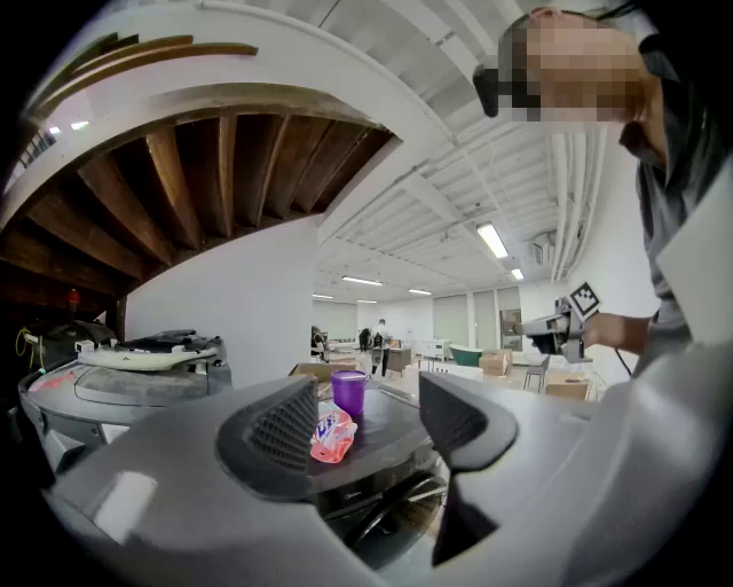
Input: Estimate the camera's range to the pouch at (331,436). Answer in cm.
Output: Depth: 42 cm.
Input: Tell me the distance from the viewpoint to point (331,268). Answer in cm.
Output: That's 417 cm.
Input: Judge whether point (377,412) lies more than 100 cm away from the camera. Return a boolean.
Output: False
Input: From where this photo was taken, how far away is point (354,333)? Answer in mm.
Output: I'd estimate 6486 mm.
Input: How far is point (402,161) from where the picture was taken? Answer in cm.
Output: It's roughly 106 cm from the lens.
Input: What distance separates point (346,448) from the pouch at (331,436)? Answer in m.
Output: Just about 0.06 m.
